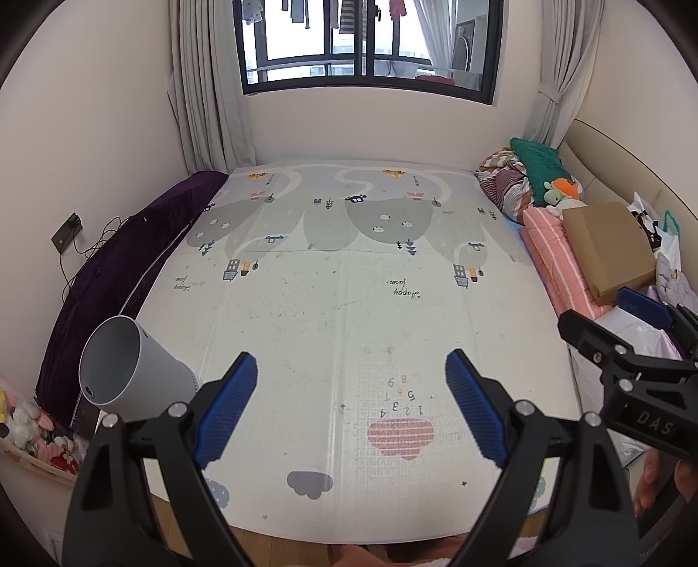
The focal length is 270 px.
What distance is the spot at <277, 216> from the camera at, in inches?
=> The depth is 43.6 inches.
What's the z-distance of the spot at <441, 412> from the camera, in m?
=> Estimated at 0.586 meters.
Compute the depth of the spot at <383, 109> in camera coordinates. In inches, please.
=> About 50.8 inches from the camera.
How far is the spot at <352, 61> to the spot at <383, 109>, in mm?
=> About 377 millimeters.
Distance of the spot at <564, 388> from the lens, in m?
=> The camera is 0.582 meters from the spot at <564, 388>.
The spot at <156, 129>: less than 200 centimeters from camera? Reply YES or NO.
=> YES
